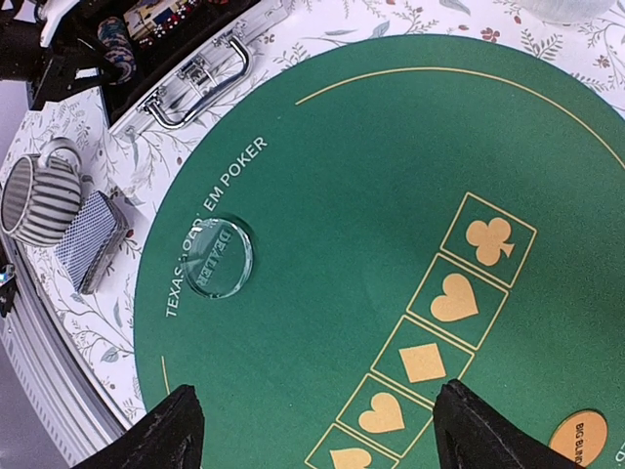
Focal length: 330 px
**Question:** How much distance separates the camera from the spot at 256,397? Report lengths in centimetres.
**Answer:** ~22.1 centimetres.

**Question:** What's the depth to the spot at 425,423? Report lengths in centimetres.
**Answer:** ~18.7 centimetres.

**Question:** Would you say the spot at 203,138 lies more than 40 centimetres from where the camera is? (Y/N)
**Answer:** N.

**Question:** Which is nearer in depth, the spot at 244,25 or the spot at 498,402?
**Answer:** The spot at 498,402.

